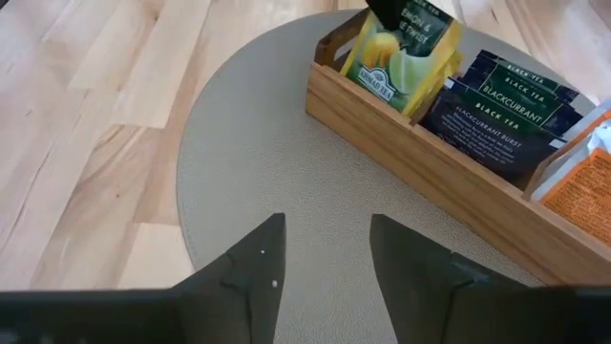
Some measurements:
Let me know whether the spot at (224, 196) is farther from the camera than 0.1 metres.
yes
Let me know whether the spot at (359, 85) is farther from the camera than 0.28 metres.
no
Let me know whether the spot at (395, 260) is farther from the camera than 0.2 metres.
no
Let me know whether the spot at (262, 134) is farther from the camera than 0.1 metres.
yes
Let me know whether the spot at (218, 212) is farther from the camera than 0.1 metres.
yes
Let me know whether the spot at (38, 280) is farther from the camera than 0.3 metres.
no
